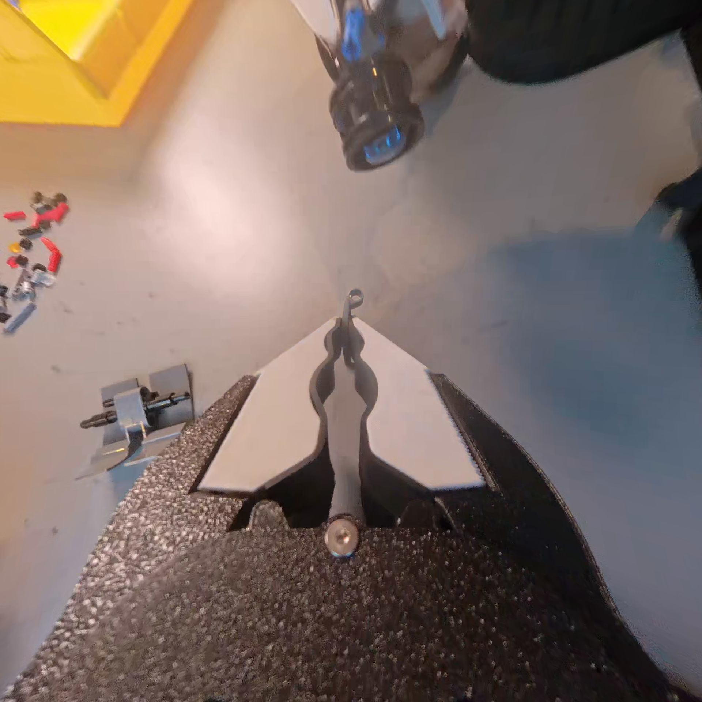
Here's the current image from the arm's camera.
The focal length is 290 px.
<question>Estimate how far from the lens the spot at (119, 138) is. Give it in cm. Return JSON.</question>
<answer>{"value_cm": 25.5}</answer>
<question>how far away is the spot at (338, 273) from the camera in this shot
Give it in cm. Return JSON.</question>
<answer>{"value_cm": 18.5}</answer>
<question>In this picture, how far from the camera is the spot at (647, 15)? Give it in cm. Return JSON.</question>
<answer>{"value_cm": 19.1}</answer>
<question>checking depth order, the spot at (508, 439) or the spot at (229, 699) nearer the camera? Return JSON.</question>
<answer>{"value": "spot at (229, 699)"}</answer>
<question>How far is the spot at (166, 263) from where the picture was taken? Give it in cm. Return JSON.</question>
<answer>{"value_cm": 20.7}</answer>
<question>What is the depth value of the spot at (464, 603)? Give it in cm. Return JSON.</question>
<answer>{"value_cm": 4.5}</answer>
